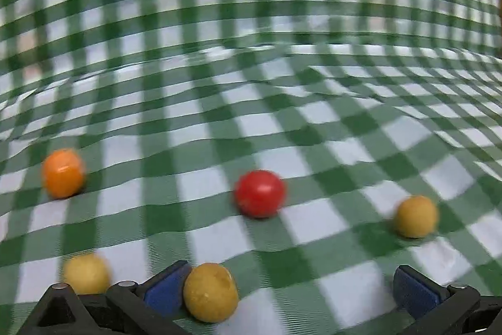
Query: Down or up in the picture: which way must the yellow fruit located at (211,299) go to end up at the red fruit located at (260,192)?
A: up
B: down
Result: A
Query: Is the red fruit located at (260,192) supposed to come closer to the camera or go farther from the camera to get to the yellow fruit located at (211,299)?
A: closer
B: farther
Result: A
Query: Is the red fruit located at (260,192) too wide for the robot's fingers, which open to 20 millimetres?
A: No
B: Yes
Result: B
